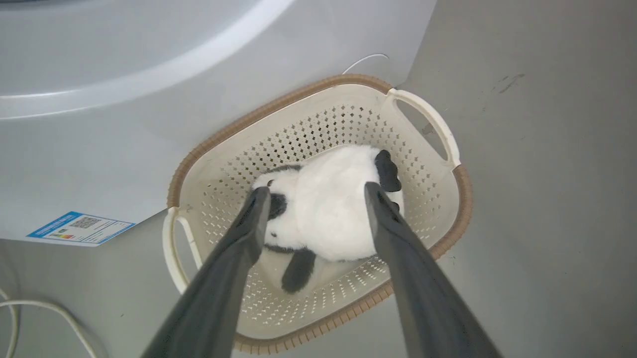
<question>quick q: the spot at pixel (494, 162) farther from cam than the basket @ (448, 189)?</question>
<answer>Yes</answer>
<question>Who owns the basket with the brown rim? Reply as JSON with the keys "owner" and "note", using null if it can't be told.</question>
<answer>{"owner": null, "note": "The photo can't show who owns the basket."}</answer>
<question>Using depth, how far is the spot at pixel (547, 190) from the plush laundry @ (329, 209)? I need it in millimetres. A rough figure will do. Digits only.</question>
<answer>380</answer>
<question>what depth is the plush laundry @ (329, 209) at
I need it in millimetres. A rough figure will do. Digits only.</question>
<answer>289</answer>
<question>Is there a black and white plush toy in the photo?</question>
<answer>Yes, there is one.</answer>
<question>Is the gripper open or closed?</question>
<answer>The gripper is open.</answer>
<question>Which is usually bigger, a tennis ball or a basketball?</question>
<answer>A basketball is bigger than a tennis ball.</answer>
